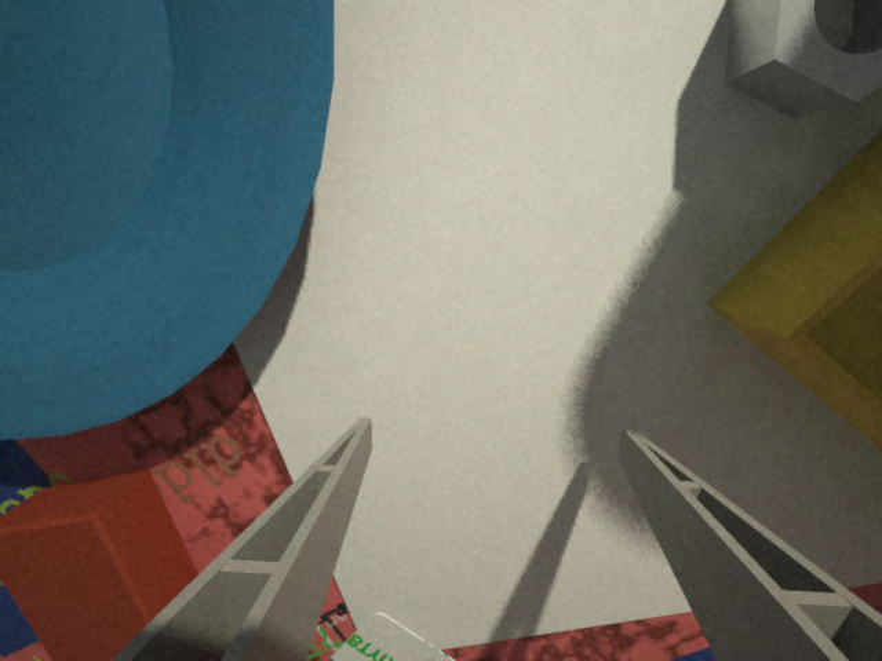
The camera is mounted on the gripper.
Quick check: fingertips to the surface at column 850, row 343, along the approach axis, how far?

That'd be 0.3 inches.

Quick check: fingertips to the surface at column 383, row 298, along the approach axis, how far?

That'd be 0.5 inches.

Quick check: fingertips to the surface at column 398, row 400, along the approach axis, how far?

That'd be 0.5 inches.

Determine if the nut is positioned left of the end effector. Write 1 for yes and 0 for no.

0

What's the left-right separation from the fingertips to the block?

From here, 4.5 inches left.

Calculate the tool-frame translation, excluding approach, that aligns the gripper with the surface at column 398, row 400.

The move is 1.1 inches left and 0.2 inches up.

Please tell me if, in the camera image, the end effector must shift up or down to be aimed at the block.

Nudge it down.

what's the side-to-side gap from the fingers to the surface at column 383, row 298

Best guess: 1.2 inches left.

